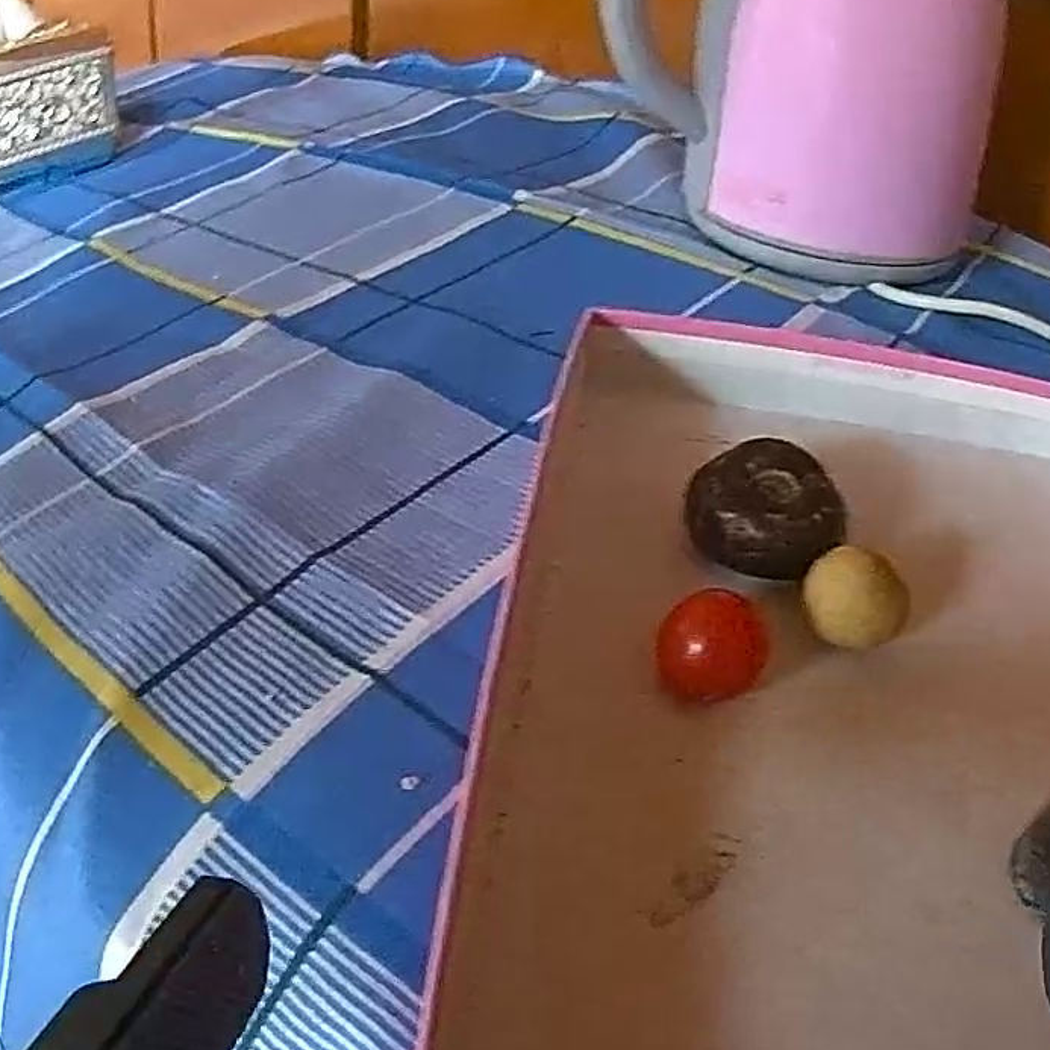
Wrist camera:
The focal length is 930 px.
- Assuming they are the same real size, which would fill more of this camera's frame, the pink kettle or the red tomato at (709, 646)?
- the red tomato
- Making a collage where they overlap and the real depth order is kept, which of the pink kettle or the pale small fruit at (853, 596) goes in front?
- the pale small fruit
